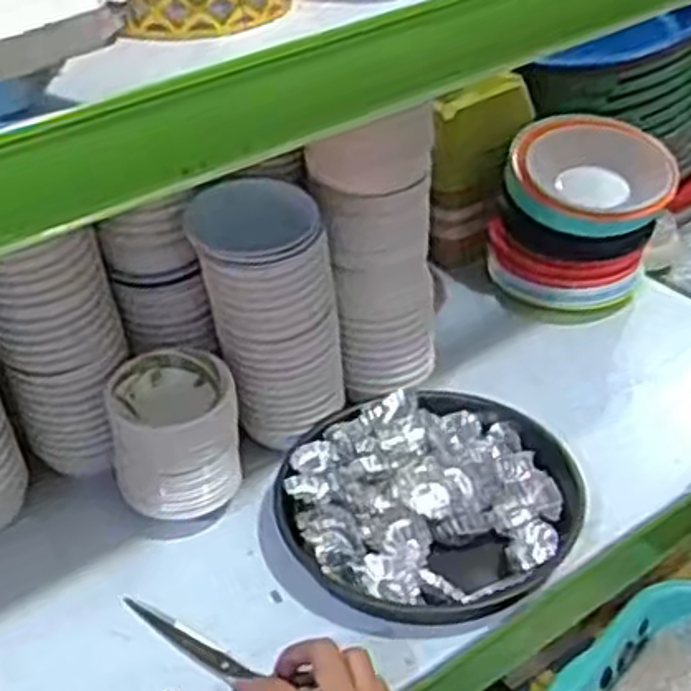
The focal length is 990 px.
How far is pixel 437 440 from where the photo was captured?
74.1 cm

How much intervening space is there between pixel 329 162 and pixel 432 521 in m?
0.26

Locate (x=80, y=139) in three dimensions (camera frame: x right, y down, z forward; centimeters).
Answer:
(-10.8, -8.2, 42.6)

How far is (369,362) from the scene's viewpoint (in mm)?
787

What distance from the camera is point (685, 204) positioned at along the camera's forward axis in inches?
53.34

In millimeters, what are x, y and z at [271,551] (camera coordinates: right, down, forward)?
(-53, 150, 705)

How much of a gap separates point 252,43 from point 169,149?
75 mm

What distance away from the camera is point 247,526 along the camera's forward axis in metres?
0.73

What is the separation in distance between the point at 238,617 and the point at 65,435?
0.20 meters

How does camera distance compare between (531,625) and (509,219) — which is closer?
(531,625)

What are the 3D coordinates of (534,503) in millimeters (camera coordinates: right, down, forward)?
(138, 115, 708)

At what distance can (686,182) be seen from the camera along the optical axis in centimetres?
130.7

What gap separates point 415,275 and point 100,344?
24.3cm

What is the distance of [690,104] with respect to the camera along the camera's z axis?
1.23 m

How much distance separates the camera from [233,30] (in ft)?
1.64

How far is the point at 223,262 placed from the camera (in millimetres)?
677

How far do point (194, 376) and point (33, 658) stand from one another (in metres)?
0.23

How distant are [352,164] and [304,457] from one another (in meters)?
0.21

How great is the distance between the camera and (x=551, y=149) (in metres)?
0.89
